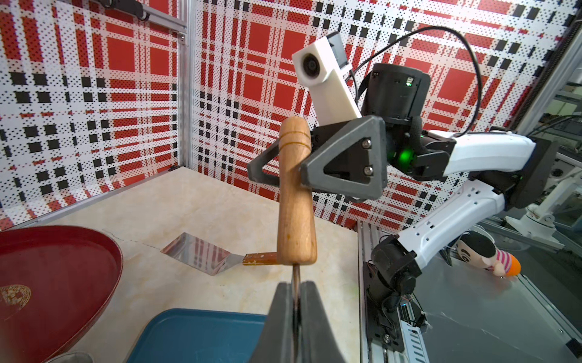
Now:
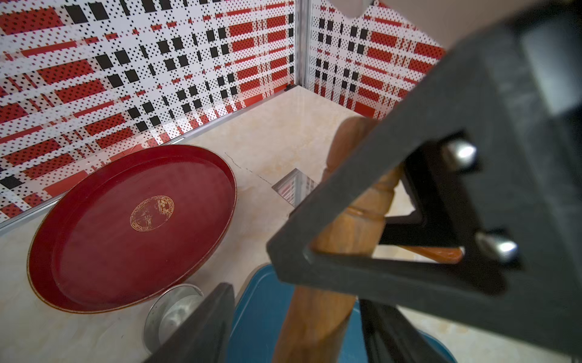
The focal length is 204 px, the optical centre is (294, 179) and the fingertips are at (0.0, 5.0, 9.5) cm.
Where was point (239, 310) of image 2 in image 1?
[133, 361]
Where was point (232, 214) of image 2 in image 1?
[117, 282]
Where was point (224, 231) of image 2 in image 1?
[107, 301]
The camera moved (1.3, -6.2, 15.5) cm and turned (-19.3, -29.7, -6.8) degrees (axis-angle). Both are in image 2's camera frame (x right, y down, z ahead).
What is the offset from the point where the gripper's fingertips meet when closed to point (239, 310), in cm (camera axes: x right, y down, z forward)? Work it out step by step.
In image 1: (133, 361)
Lens distortion: small
Corrected for the turn = (133, 361) rotated by (19.3, 29.7, 6.8) degrees = (267, 233)
Disparity in y = 233 - 310 = -77 px
Pixels from centre = 233 - 179 = 54 px
Depth = (focal length × move down - pixels from centre × move ahead) / disparity = (204 × (-6.2) - 54 × 15.5) / (-77) = (-1264.8 - 837) / (-77) = -2101.8 / (-77) = 27.3 cm
Right of the camera ≈ -7.3 cm
Down from the camera ≈ 16.5 cm
From the fingertips = (right, down, depth) - fingertips = (-7.3, 16.5, 27.3) - (0.0, 5.0, 9.5) = (-7.3, 11.5, 17.8) cm
Between the fingers? no
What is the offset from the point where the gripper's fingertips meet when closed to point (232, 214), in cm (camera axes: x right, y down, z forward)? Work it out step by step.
In image 1: (117, 282)
Lens distortion: small, but non-square pixels can throw off triangulation
Depth by eye ≈ 33.7 cm
Right of the camera ≈ -10.3 cm
Down from the camera ≈ 5.4 cm
From the fingertips = (right, down, depth) - fingertips = (-10.3, 5.4, 33.7) - (0.0, 5.0, 9.5) = (-10.3, 0.4, 24.2) cm
Between the fingers? no
